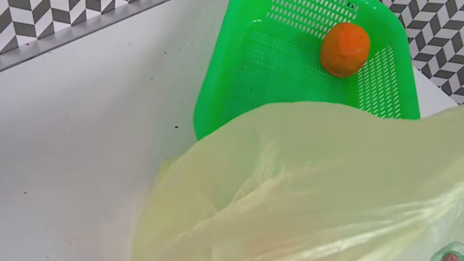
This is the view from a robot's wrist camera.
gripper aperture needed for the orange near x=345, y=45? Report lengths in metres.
Around 0.067 metres
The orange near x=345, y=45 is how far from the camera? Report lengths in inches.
Around 20.9 inches
